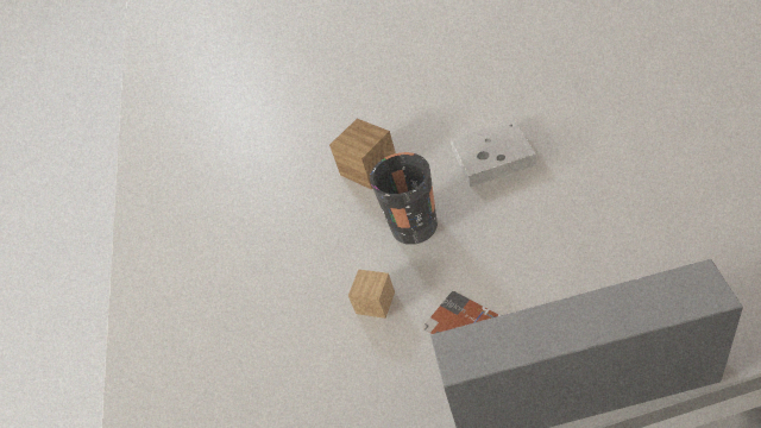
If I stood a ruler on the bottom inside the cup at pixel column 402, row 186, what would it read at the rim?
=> 83 millimeters
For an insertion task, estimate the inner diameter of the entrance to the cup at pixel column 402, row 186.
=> 58 millimeters
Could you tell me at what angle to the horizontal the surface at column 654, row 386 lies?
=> 90°
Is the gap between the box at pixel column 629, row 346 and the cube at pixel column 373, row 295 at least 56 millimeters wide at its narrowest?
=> yes
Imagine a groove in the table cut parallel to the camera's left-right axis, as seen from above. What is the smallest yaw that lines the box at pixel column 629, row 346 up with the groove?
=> 10°
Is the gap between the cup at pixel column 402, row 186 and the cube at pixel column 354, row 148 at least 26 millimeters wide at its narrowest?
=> yes
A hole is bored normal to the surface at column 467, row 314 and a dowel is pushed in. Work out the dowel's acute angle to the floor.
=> 90°
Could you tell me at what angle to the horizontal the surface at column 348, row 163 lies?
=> 90°
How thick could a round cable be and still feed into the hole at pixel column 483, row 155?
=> 15 millimeters
